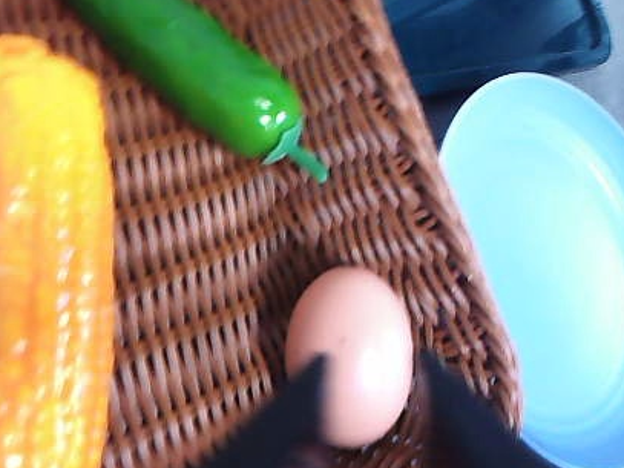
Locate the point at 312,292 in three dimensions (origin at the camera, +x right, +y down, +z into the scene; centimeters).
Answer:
(0.0, 2.0, 23.9)

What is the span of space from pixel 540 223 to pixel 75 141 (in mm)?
256

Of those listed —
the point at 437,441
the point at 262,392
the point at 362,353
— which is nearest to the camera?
the point at 437,441

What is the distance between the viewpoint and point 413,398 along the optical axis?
0.256 meters

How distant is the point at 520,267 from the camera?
348 mm

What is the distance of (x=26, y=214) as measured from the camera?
0.575 feet

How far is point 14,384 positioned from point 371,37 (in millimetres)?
156

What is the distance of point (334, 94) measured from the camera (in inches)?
10.03

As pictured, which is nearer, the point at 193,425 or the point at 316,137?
the point at 193,425

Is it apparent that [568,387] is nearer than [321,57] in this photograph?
No

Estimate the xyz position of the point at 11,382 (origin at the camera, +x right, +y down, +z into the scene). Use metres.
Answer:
(-0.068, 0.034, 0.169)

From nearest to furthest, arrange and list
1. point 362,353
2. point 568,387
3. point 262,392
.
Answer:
point 362,353 → point 262,392 → point 568,387

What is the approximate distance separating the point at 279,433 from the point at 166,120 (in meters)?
0.177

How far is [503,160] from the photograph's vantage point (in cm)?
36.0

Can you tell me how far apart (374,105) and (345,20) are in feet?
0.106

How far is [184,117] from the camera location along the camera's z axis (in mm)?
253

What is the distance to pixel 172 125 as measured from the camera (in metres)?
0.253

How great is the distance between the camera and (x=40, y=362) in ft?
0.567

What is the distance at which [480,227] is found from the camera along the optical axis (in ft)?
1.111

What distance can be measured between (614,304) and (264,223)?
0.225 meters

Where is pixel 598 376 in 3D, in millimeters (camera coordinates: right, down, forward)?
(152, 76, 361)

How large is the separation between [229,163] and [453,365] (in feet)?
0.363

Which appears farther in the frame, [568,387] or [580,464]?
[568,387]
